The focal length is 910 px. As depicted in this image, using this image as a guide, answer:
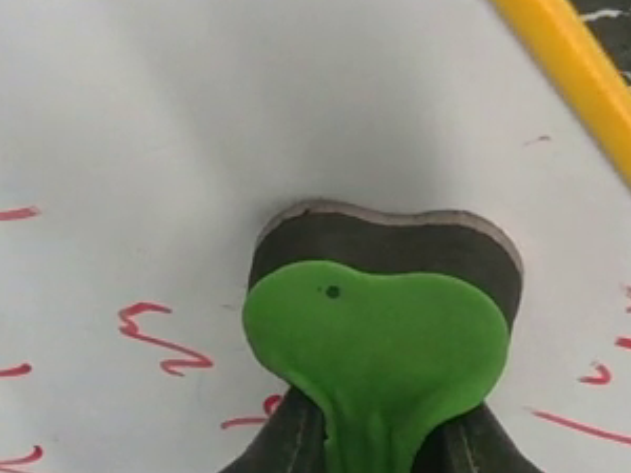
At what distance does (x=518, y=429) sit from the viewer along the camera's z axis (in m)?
0.16

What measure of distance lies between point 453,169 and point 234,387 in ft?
0.23

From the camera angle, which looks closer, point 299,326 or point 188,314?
point 299,326

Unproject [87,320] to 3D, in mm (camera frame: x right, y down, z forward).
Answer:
(-40, 15, 167)

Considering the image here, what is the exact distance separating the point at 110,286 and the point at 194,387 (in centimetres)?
2.8

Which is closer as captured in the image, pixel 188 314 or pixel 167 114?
pixel 167 114

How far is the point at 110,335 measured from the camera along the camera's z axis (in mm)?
169

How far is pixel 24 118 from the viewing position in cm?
13.7

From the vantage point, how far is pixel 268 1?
4.53 inches

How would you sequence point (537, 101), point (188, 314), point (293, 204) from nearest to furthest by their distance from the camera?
point (537, 101)
point (293, 204)
point (188, 314)

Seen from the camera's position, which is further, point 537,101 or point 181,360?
point 181,360

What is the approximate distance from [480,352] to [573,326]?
0.094 ft

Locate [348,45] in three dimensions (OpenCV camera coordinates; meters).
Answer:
(0.004, -0.024, 0.116)

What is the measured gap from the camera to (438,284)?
116mm

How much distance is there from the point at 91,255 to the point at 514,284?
0.07 meters

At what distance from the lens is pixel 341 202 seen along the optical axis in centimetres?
13.3

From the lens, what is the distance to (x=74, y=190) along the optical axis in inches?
5.71

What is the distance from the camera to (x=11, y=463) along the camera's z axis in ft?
0.69

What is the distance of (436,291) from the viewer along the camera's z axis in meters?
0.12

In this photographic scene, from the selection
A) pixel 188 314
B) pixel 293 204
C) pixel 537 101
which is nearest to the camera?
pixel 537 101

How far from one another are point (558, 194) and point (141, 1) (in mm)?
60

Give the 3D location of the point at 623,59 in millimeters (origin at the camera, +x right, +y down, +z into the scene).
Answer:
(108, -62, 314)
